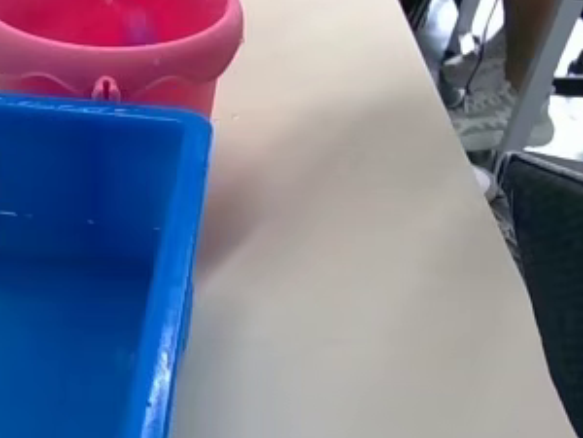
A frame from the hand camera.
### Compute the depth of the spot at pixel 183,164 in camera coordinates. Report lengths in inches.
9.4 inches, roughly.

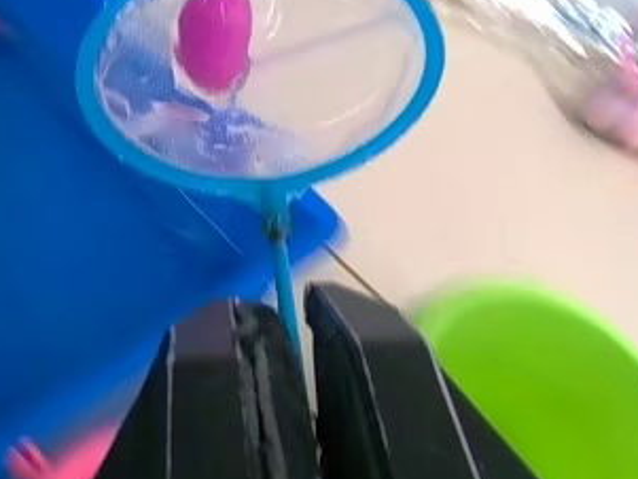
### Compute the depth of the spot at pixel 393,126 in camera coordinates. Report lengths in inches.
6.9 inches, roughly.

